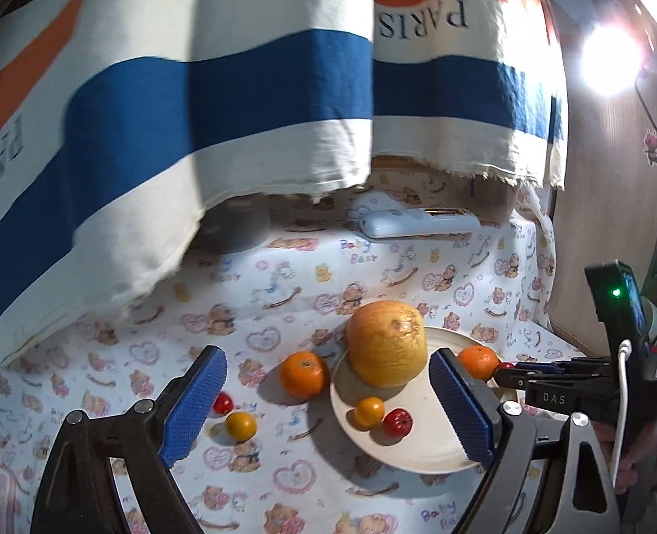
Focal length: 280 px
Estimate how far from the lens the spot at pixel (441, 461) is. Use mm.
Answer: 178 mm.
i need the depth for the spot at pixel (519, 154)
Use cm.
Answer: 20.5 cm.
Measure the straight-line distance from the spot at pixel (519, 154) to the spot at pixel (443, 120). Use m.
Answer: 0.083 m.
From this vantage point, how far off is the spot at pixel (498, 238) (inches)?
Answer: 12.9 in.
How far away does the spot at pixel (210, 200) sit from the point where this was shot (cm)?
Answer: 17.6 cm.
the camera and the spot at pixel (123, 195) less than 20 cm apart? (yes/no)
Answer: Yes.
